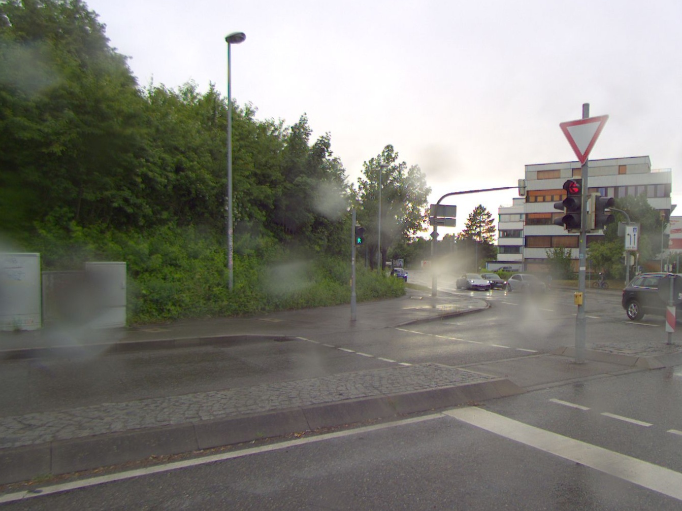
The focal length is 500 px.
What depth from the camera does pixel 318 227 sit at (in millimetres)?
26475

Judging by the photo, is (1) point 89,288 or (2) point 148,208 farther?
(2) point 148,208

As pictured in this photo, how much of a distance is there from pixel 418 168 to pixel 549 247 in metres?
30.8

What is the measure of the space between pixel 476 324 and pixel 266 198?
11221mm

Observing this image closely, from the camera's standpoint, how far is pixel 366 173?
5072 cm

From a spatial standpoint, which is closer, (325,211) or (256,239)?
(256,239)

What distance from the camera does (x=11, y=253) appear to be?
11.0m

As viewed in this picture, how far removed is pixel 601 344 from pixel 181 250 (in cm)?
1254

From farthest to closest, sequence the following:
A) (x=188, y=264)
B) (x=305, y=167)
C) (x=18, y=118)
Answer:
1. (x=305, y=167)
2. (x=188, y=264)
3. (x=18, y=118)

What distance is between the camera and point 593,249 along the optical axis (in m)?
55.8

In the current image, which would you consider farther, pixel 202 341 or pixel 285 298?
pixel 285 298

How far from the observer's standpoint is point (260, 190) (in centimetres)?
2095

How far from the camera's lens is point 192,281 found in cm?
1536

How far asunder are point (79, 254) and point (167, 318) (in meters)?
2.93

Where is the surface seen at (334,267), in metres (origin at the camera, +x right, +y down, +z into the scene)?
(-0.25, 0.53, 22.98)

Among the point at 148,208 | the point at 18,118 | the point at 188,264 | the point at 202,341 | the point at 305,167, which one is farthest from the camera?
the point at 305,167

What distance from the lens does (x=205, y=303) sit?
14541mm

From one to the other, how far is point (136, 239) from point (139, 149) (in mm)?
2710

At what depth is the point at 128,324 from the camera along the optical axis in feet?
41.1

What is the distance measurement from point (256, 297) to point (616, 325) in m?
10.6

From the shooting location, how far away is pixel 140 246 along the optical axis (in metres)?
14.5

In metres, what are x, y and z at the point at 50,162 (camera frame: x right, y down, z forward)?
(-7.57, -2.34, 14.14)

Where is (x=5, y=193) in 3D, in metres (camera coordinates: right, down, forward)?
(-8.46, -1.51, 13.78)
